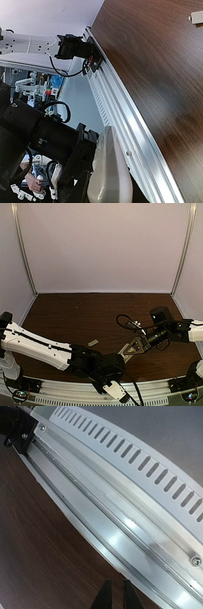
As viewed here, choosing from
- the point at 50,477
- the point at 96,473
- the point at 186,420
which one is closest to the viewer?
the point at 186,420

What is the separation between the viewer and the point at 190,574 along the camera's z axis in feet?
0.38

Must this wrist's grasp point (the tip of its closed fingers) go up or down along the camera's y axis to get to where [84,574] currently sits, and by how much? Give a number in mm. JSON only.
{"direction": "down", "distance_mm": 35}

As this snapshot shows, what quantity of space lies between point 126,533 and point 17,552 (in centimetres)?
25.2

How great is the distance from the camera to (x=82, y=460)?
0.552 ft

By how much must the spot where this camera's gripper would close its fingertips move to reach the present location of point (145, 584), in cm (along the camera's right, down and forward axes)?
(3.9, 3.4, 5.0)

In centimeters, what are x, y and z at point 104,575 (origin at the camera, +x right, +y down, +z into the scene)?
(0.2, 8.6, 16.6)

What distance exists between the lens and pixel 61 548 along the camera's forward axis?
0.20 metres

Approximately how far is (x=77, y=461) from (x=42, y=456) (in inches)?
2.96

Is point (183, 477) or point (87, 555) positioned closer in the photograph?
point (183, 477)

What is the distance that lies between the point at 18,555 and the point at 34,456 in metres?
0.21

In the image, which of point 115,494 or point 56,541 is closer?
point 115,494

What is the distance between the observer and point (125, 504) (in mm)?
146

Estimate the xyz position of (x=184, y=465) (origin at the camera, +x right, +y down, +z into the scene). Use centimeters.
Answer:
(7.7, -4.1, 11.4)

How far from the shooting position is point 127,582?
8.2 cm

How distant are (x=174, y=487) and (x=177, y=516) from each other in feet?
0.09

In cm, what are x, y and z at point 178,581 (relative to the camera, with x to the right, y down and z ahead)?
(8.1, 8.0, 12.3)

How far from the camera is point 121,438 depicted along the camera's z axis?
14.3cm

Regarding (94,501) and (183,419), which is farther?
(94,501)

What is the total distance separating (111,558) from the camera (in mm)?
159

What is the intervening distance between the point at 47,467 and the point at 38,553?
144 mm

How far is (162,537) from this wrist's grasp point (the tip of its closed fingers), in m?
0.07

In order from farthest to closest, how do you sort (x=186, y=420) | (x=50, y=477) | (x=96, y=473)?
1. (x=50, y=477)
2. (x=96, y=473)
3. (x=186, y=420)

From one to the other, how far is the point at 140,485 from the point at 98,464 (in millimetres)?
55

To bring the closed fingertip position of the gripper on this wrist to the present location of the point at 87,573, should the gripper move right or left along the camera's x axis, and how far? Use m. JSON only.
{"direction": "left", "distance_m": 0.032}

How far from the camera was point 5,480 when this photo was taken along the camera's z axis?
27.5 centimetres

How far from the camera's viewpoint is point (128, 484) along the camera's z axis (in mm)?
143
